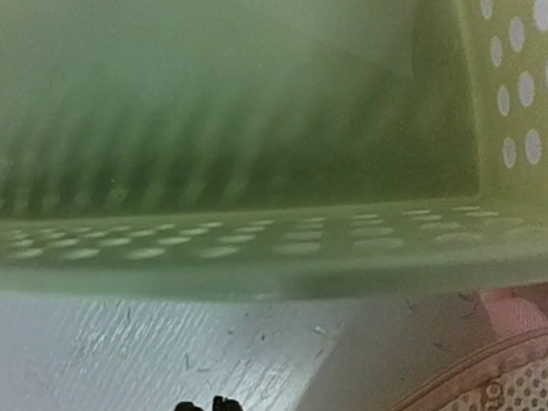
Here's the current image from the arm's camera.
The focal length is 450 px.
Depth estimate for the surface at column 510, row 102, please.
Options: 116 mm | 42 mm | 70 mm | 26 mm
116 mm
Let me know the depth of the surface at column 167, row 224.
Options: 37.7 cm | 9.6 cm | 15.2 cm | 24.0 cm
15.2 cm
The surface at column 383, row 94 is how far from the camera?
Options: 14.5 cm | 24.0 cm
14.5 cm
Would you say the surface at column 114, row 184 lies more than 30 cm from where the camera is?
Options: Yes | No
No
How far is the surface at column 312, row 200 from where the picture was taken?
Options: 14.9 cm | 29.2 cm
14.9 cm
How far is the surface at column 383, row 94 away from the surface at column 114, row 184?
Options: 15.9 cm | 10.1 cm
10.1 cm
